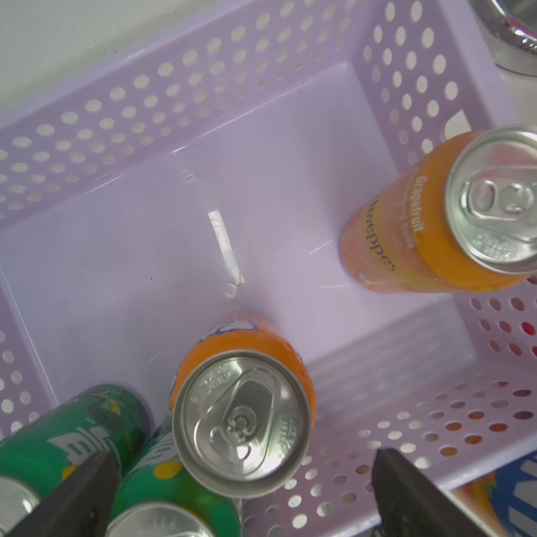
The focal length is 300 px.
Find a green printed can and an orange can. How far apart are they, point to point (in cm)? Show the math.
Green printed can: pixel (163, 504), depth ≈ 12.0 cm
Orange can: pixel (481, 216), depth ≈ 11.8 cm
Gap in the image plane ≈ 16.4 cm
Depth gap = 12.0 - 11.8 = 0.2 cm
Straight-line distance = sqrt(gap in the image plane^2 + depth gap^2) = sqrt(16.4^2 + 0.2^2) = 16.4 cm
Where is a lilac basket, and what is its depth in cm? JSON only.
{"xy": [151, 203], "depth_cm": 23.4}
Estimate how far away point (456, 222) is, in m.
0.12
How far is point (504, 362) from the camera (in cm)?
20.6
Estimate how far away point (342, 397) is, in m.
0.23
